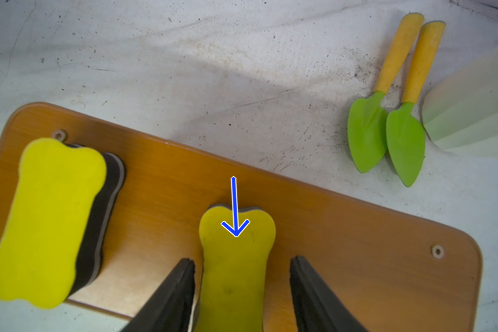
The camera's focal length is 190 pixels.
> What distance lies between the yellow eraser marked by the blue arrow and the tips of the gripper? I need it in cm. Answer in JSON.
{"value_cm": 1.8}
